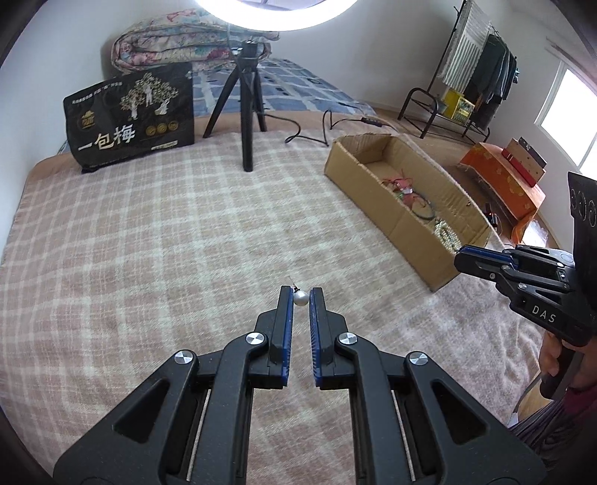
Of the point at (463, 310) and the point at (369, 141), the one with the larger depth is the point at (369, 141).
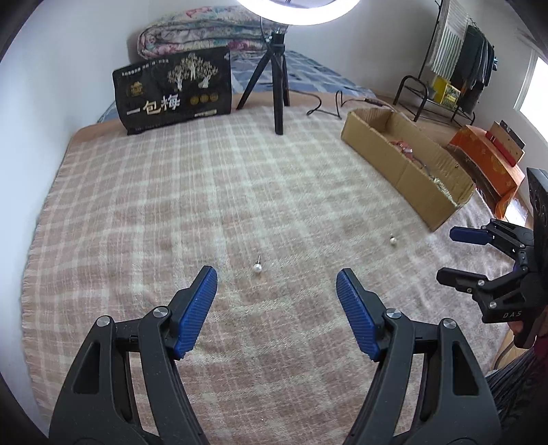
Of the point at (324, 41) and the point at (243, 273), the one with the larger depth is the point at (324, 41).
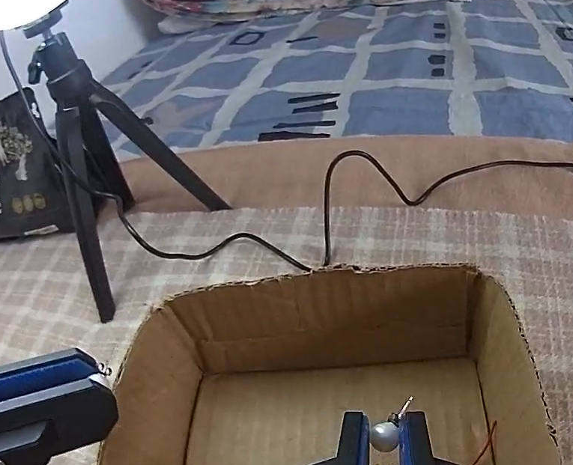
Of the point at (435, 156) and the point at (186, 436), the one with the larger depth is the point at (435, 156).
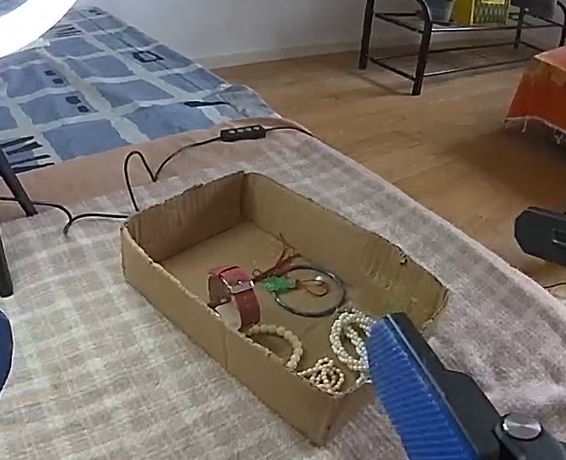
Of the point at (563, 135) and the point at (54, 149), the one with the larger depth is the point at (563, 135).
